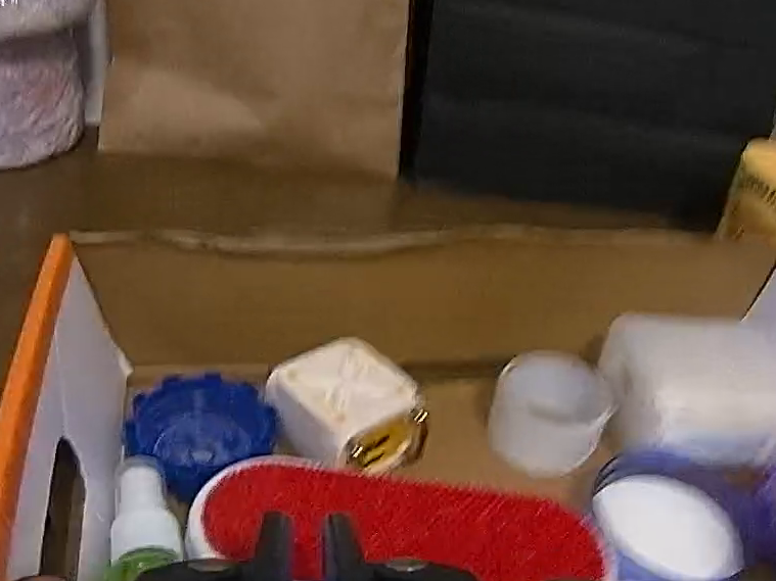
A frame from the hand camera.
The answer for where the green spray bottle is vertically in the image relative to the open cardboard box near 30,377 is down.
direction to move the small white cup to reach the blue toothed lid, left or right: left
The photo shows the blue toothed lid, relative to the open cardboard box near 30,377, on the right.
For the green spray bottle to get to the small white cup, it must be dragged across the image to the right.
